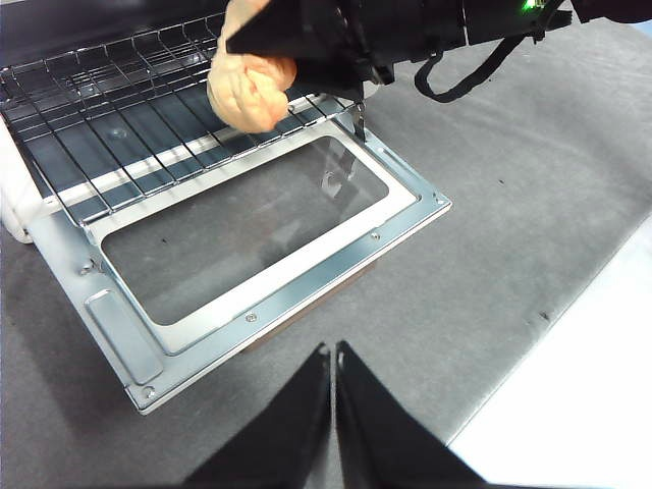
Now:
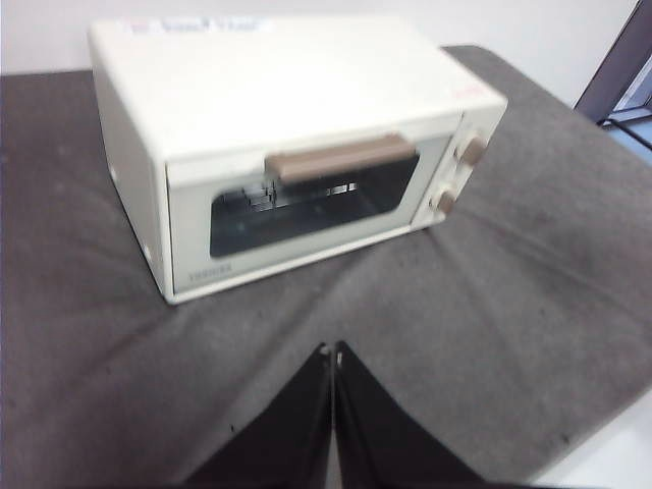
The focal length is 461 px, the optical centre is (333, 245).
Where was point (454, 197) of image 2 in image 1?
hidden
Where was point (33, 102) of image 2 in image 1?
out of view
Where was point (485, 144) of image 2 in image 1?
out of view
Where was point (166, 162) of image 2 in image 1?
out of view
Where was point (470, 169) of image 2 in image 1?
hidden
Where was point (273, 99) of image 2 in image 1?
out of view
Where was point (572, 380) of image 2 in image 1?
[542, 250]
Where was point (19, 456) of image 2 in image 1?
out of view
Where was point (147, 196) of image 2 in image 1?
out of view
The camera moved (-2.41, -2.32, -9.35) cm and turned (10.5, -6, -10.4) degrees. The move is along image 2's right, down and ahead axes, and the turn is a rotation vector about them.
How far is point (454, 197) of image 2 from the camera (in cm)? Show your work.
Match in image 1: hidden, so can't triangulate
Depth by eye ≈ 54.9 cm
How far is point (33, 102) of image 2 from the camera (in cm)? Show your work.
Match in image 1: out of view, so can't triangulate
Depth by eye ≈ 62.5 cm
